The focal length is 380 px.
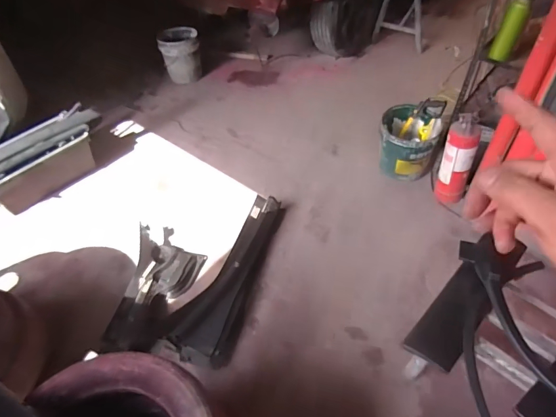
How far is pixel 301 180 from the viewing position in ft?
7.716

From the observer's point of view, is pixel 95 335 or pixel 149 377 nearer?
pixel 149 377

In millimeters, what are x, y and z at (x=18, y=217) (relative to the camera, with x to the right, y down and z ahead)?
(-1343, 47, 1998)

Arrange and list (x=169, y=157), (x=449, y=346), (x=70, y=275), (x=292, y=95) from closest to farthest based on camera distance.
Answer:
(x=449, y=346) < (x=70, y=275) < (x=169, y=157) < (x=292, y=95)

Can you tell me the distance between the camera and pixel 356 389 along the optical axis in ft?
4.659

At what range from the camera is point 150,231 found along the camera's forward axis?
1.796m

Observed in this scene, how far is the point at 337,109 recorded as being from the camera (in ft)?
9.247

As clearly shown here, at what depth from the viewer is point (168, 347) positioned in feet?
4.781

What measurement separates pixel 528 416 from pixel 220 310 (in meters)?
1.036

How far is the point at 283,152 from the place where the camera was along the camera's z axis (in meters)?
2.557

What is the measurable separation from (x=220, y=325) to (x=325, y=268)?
1.763 ft

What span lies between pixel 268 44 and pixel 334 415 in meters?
2.260

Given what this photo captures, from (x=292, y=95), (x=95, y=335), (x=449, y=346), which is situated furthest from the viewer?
(x=292, y=95)

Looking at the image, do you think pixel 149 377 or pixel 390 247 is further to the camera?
pixel 390 247

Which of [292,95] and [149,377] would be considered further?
[292,95]

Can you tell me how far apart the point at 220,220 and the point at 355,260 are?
0.726m

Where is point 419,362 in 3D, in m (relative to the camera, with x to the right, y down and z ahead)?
(0.487, 0.532, 1.309)

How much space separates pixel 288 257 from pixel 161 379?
3.098 feet

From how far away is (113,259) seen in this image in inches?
66.76

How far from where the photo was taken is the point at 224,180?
202.4 cm

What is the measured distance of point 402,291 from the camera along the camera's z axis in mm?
1614

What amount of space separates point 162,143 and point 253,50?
97.3cm

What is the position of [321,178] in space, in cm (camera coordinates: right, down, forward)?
(26.9, -18.8, 235.8)
